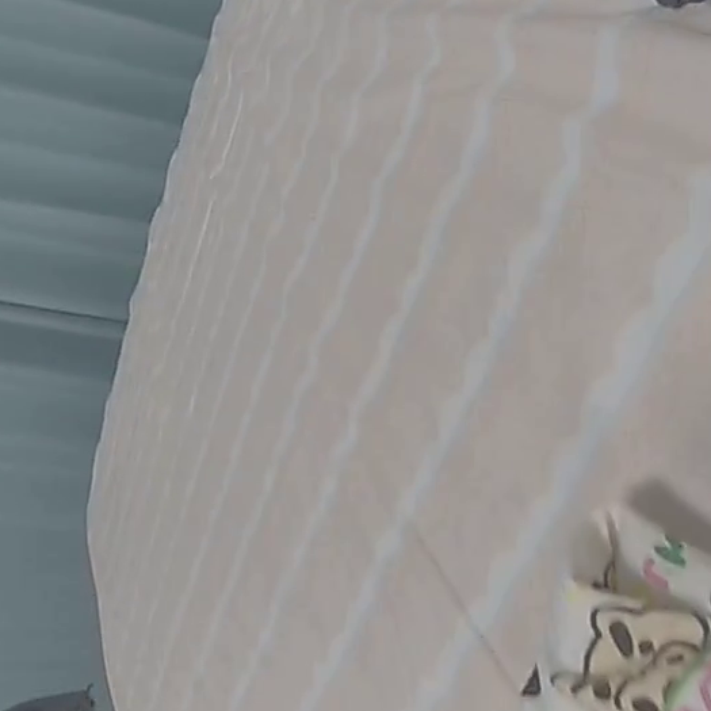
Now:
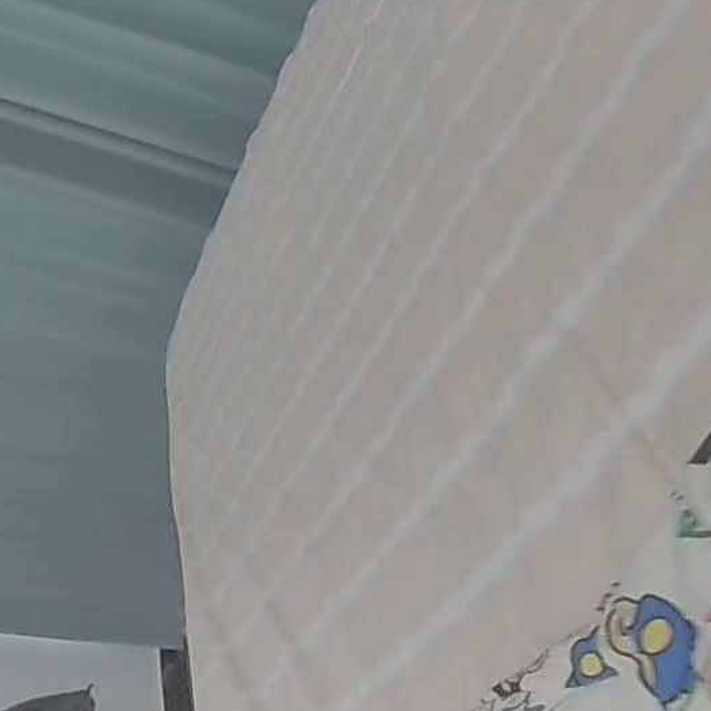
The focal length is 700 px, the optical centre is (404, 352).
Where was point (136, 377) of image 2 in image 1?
[67, 540]
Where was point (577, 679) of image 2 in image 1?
out of view
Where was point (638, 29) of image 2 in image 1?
[440, 181]
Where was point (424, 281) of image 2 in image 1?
[283, 460]
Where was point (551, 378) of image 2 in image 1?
[399, 576]
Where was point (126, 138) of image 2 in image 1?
[18, 306]
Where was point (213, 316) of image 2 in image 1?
[120, 482]
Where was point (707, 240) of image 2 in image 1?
[523, 426]
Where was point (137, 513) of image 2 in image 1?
[93, 675]
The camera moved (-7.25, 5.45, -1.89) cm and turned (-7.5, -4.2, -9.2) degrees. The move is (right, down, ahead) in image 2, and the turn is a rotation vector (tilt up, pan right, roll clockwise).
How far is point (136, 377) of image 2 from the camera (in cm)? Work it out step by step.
In image 1: (67, 540)
Lens distortion: too large to triangulate
Depth by eye ≈ 160.9 cm
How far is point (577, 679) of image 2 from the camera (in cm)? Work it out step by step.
In image 1: out of view, so can't triangulate
Depth by eye ≈ 29.5 cm
